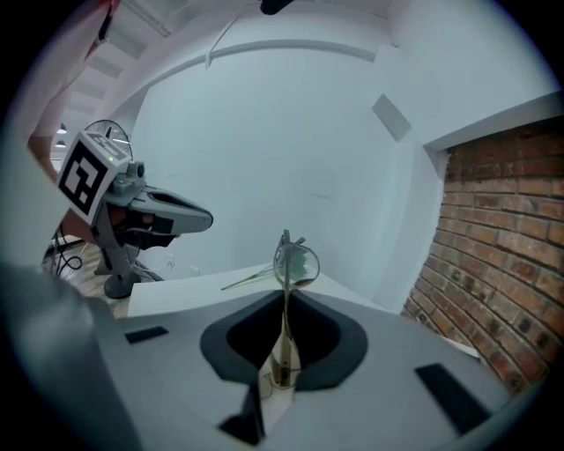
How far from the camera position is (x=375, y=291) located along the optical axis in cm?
52.7

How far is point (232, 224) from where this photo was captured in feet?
2.43

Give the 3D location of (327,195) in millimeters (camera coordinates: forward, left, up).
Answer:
(636, -208, 148)

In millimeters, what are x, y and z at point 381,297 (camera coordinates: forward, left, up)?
(524, -472, -359)

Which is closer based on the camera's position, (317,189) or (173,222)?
(173,222)

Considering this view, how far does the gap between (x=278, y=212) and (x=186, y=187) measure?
66.5 cm

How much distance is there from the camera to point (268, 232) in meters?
0.71

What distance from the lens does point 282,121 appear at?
60.5 cm

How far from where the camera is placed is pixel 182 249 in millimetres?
843

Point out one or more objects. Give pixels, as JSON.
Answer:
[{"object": "lens", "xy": [295, 261]}]

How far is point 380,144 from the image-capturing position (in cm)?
54.8

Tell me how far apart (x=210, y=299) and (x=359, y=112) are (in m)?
1.02

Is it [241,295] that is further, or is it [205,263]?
[205,263]

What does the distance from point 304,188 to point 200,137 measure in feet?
2.48

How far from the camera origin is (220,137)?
668 mm

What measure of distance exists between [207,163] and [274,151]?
427mm

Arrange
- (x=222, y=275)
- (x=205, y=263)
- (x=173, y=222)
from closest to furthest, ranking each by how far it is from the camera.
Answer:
(x=173, y=222), (x=222, y=275), (x=205, y=263)

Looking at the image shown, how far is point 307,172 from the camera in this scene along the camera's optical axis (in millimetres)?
634
